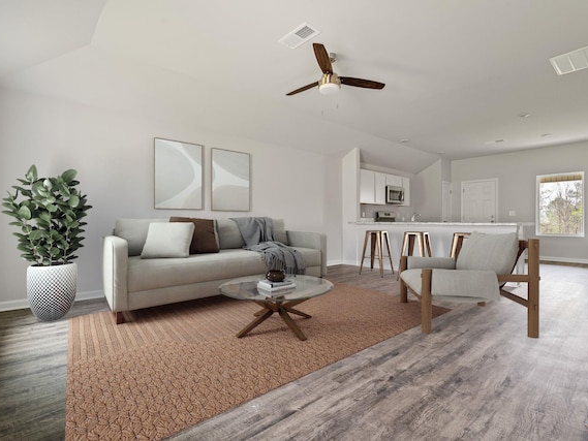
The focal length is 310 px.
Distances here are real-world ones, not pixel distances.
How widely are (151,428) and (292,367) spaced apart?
2.64ft

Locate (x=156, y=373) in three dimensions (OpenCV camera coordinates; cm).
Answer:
(-80, 89, 181)

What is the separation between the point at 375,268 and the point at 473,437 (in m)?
4.71

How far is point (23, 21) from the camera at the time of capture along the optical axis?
7.48ft

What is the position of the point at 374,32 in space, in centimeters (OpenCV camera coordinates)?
(72, -166, 268)

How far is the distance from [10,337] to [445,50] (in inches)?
177

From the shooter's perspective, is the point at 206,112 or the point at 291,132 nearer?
the point at 206,112

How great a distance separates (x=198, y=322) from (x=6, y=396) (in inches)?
51.1

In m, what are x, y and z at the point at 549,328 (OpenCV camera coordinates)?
(2.12, 0.90, 2.47)

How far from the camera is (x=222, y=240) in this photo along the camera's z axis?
423 centimetres

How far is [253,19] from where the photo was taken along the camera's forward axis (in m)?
2.54

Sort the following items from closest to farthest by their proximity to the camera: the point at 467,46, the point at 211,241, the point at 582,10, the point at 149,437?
the point at 149,437 < the point at 582,10 < the point at 467,46 < the point at 211,241

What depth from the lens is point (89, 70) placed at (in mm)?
3252

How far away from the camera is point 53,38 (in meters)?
2.67

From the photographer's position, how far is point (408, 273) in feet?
9.31

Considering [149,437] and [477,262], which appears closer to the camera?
[149,437]

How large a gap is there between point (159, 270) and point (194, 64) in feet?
7.13

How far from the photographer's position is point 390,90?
3917 mm

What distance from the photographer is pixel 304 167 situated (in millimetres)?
5820

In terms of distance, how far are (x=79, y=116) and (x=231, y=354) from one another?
10.9 feet

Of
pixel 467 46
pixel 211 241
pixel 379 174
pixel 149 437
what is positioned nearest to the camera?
pixel 149 437

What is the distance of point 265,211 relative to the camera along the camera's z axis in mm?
5240

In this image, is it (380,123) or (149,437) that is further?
(380,123)
